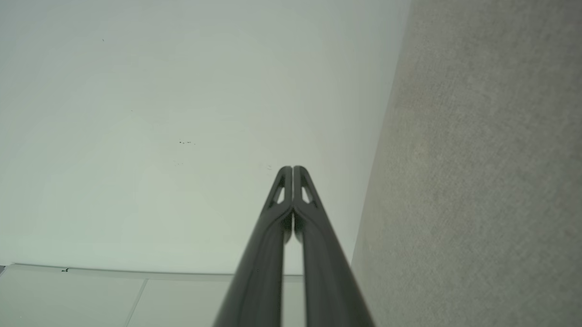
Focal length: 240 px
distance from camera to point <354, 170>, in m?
0.709 m.
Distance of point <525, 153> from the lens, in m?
0.124 m.
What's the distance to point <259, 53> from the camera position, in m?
0.534 m.
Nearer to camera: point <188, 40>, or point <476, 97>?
Point <476, 97>.
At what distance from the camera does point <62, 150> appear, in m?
0.666 m.
